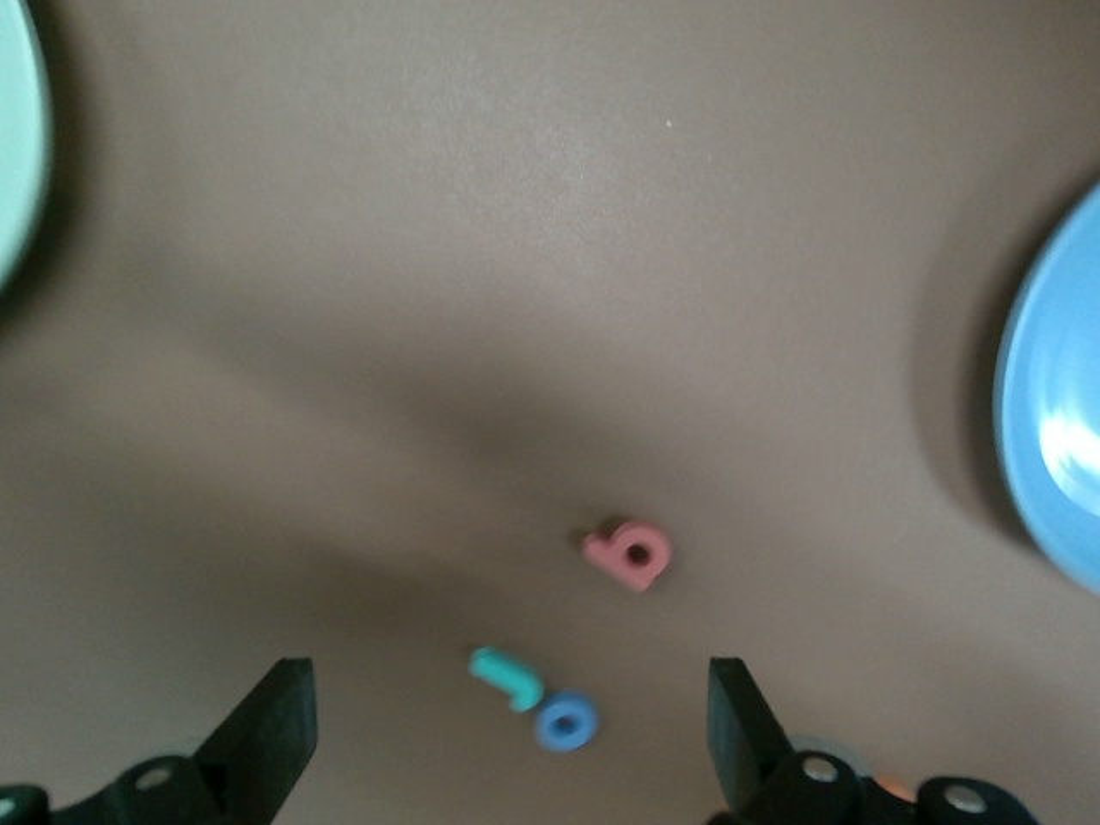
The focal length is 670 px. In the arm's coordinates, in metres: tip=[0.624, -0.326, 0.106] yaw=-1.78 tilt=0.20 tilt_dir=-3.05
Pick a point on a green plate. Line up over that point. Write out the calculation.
Green plate: pixel (31, 119)
Where the gripper would land: (513, 497)
Gap right in the image ≈ -0.146 m
Gap up in the image ≈ 0.142 m
Image right, in the arm's axes = (cos(yaw), sin(yaw)) = (cos(-1.78), sin(-1.78)) = (-0.208, -0.978)
Image up, in the arm's axes = (-sin(yaw), cos(yaw)) = (0.978, -0.208)
Move = gap right × image right + gap up × image up = -0.146 × (-0.208, -0.978) + 0.142 × (0.978, -0.208) = (0.169, 0.113) m
New position = tip + move = (0.624, -0.326) + (0.169, 0.113) = (0.793, -0.213) m
Length of the move = √(0.169² + 0.113²) = 0.203 m
Lined up to begin with (within 0.02 m)? 0.203 ≥ 0.02, so no
